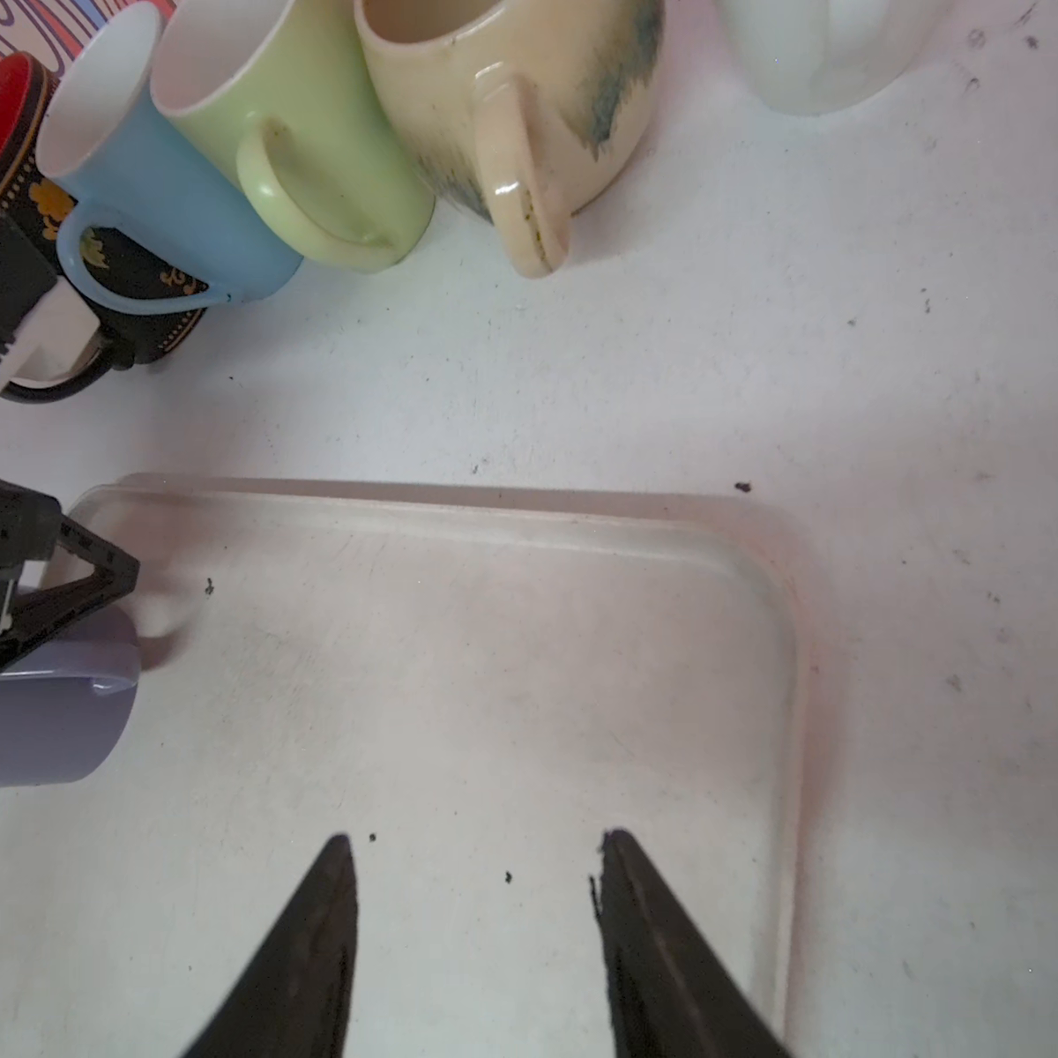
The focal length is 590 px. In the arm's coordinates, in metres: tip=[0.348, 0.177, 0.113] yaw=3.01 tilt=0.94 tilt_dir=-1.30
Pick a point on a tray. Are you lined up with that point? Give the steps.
Tray: pixel (469, 685)
Going straight down, the gripper lands at: (616, 820)
Gap right in the image ≈ -0.048 m
Gap up in the image ≈ 0.039 m
Image right, in the arm's axes = (cos(yaw), sin(yaw)) = (cos(3.01), sin(3.01)) = (-0.991, 0.131)
Image up, in the arm's axes = (-sin(yaw), cos(yaw)) = (-0.131, -0.991)
Move = gap right · image right + gap up · image up = -0.048 · (-0.991, 0.131) + 0.039 · (-0.131, -0.991) = (0.042, -0.045) m
Target = tip + move = (0.348, 0.177) + (0.042, -0.045) = (0.390, 0.132) m
Distance to move = √(0.042² + (-0.045)²) = 0.062 m
Lined up (within 0.02 m)? 0.062 ≥ 0.02, so no
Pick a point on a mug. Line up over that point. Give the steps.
Mug: pixel (516, 85)
Going straight down, the gripper lands at: (616, 820)
Gap right in the image ≈ 0.009 m (measured in the arm's xy plane; from this camera angle, the point appears left of the landing spot)
Gap up in the image ≈ 0.188 m
Image right, in the arm's axes = (cos(yaw), sin(yaw)) = (cos(3.01), sin(3.01)) = (-0.991, 0.131)
Image up, in the arm's axes = (-sin(yaw), cos(yaw)) = (-0.131, -0.991)
Move = gap right · image right + gap up · image up = 0.009 · (-0.991, 0.131) + 0.188 · (-0.131, -0.991) = (-0.034, -0.185) m
Target = tip + move = (0.348, 0.177) + (-0.034, -0.185) = (0.314, -0.008) m
Distance to move = √((-0.034)² + (-0.185)²) = 0.188 m
Lined up before the move (within 0.02 m)? 0.188 ≥ 0.02, so no
